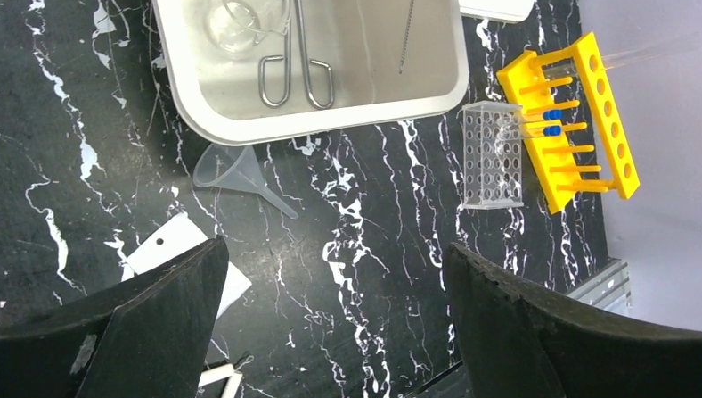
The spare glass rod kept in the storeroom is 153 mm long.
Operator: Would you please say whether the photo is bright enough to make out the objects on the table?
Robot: Yes, the photo is bright enough to make out the objects on the table clearly.
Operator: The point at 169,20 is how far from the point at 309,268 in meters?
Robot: 0.264 meters.
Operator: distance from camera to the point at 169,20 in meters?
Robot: 0.191 meters.
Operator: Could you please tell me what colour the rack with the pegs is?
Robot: The rack with the pegs is yellow.
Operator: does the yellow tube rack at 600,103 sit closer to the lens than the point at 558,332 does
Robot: No.
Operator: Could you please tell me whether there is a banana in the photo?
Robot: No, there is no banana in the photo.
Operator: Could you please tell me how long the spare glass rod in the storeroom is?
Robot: The spare glass rod in the storeroom is 153 mm long.
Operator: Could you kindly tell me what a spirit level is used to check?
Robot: A spirit level is used to check whether a surface is exactly horizontal or vertical.
